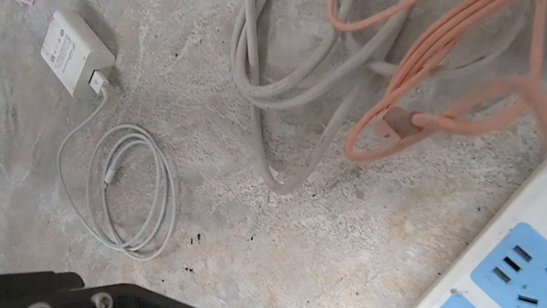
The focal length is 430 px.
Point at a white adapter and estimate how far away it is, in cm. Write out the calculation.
Position in the image: (79, 57)
Endpoints: (49, 25), (103, 87)
Size in pixels = sqrt((103 - 49)^2 + (87 - 25)^2) = 82 px
True size ≈ 7.6 cm
Depth = focal length * true size / size in pixels = 430 * 7.6 / 82 = 39.9 cm
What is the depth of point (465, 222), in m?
0.236
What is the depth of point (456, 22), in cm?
22.3
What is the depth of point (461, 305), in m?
0.212
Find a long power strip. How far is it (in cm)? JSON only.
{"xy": [514, 294], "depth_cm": 19.9}
